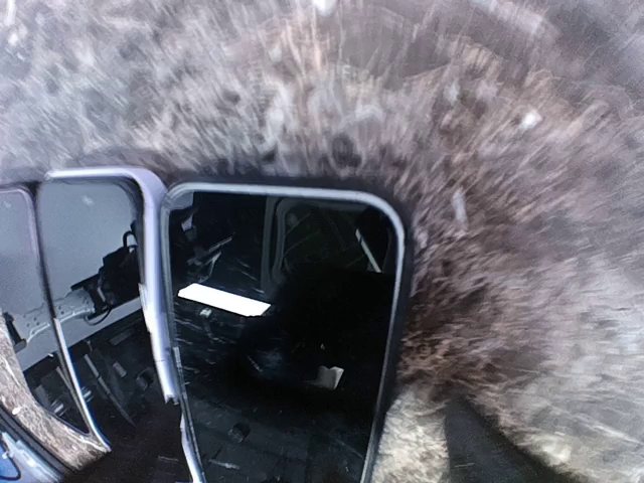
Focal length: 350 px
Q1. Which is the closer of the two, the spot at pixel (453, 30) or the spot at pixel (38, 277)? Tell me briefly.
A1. The spot at pixel (453, 30) is nearer.

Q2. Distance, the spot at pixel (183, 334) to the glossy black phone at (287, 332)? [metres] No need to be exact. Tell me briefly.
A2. About 0.04 m apart.

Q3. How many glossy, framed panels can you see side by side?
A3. You can see three glossy, framed panels side by side.

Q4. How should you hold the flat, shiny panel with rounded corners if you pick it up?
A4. Grip it gently by its edges so you don't scratch or smudge its glossy face.

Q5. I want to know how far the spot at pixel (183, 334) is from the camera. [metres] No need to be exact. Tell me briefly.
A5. That's 0.11 m.

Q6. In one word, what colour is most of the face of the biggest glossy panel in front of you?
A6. Black

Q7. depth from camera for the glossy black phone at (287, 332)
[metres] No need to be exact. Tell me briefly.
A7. About 0.10 m.

